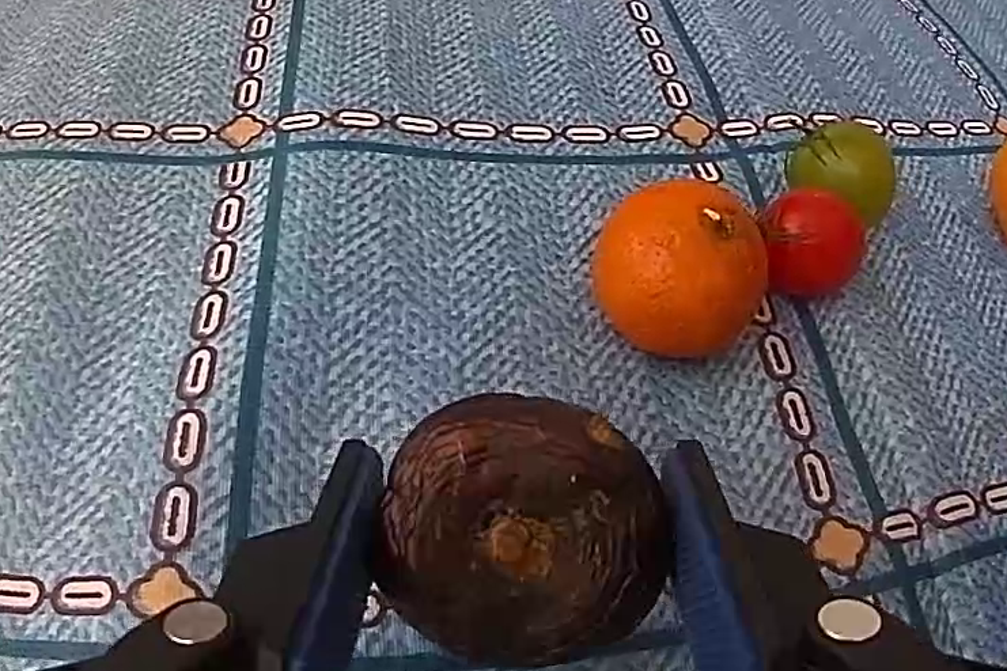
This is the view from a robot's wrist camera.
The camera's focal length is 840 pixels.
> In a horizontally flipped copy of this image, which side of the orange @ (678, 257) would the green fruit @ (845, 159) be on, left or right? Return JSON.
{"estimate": "left"}
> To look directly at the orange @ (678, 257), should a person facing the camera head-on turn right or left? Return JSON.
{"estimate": "left"}
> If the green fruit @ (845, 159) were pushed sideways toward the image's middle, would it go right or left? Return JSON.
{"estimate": "left"}
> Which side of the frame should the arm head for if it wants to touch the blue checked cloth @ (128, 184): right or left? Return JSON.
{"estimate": "left"}
